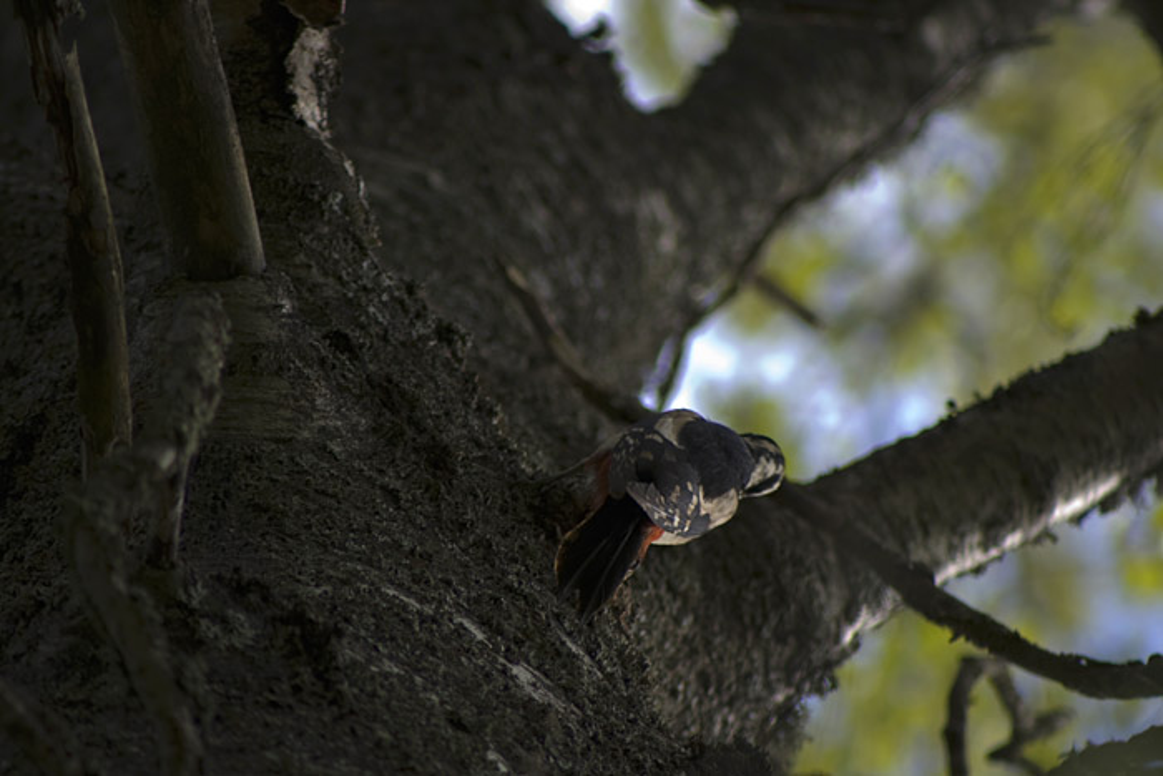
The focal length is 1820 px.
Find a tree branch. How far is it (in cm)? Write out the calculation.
Position in the image: (570, 354)
Edges: (495, 260), (628, 422)
Size in the image = sqrt((628 - 495)^2 + (422 - 260)^2) = 210 px
Actual size ≈ 18.8 cm
Distance from the camera = focal length * actual size / size in the image = 1820 * 18.8 / 210 = 162.9 cm
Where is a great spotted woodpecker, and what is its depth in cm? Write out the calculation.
Position in the image: (660, 497)
Edges: (557, 574), (758, 434)
Size in the image = sqrt((758 - 557)^2 + (574 - 434)^2) = 245 px
Actual size ≈ 17.6 cm
Distance from the camera = focal length * actual size / size in the image = 1820 * 17.6 / 245 = 130.7 cm
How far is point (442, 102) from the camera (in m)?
1.88
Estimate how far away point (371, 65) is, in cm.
189.7
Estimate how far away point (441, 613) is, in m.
1.14
